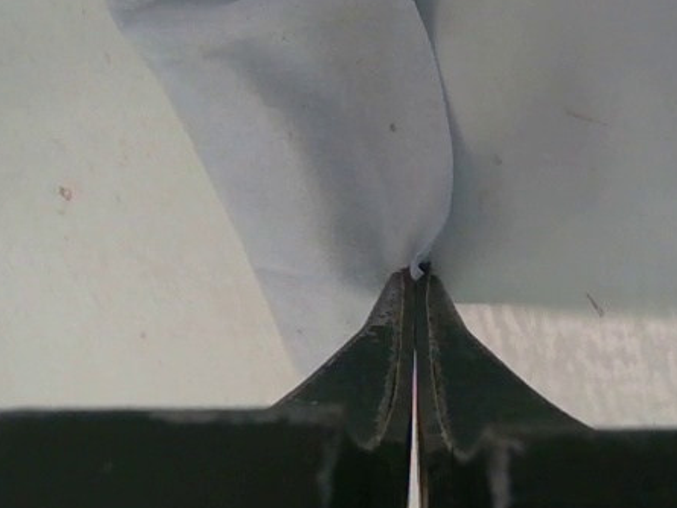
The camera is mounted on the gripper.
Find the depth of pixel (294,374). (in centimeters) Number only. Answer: 19
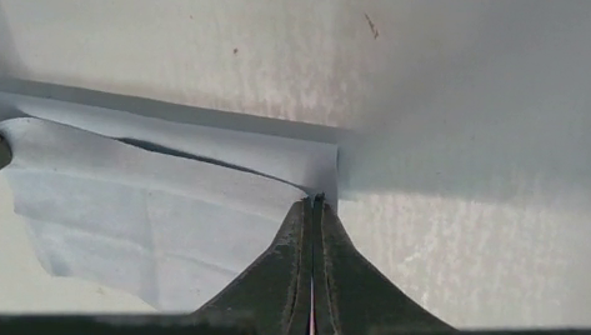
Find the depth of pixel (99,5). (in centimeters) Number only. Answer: 16
